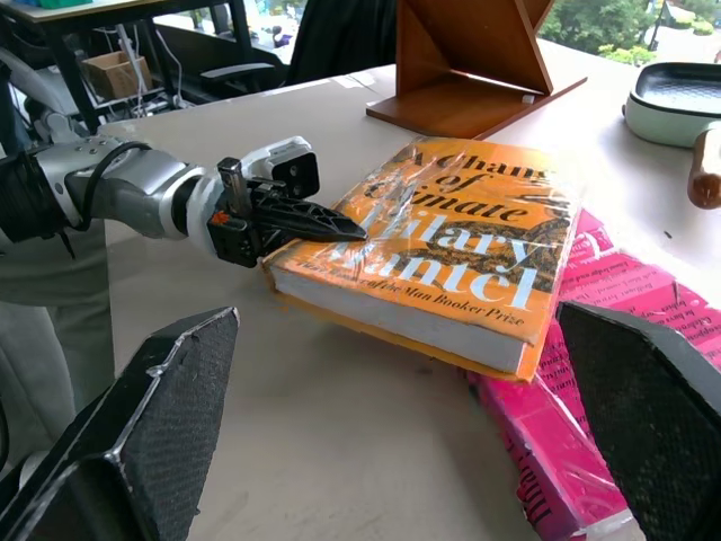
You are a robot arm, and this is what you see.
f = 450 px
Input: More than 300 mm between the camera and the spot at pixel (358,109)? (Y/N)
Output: Y
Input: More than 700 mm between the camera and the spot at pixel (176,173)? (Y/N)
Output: N
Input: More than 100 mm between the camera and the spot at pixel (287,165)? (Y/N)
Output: Y
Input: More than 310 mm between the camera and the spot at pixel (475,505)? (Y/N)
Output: N
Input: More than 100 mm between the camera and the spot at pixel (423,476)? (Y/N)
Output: Y
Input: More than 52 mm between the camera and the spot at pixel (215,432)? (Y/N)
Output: Y
